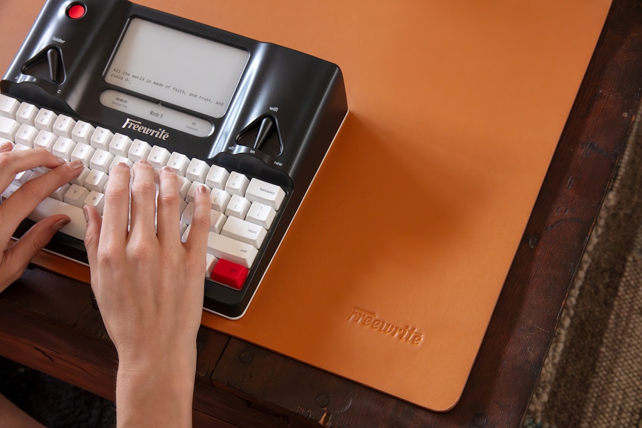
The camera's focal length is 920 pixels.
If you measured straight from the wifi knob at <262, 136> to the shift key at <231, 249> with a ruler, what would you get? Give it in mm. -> 108
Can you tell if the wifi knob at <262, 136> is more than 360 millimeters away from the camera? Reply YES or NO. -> YES
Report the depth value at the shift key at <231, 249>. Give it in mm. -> 810
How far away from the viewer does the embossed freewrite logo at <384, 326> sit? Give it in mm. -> 819
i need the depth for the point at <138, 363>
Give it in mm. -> 783
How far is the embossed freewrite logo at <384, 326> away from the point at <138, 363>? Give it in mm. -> 215
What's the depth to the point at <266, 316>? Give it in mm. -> 830
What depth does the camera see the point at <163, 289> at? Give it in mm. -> 790
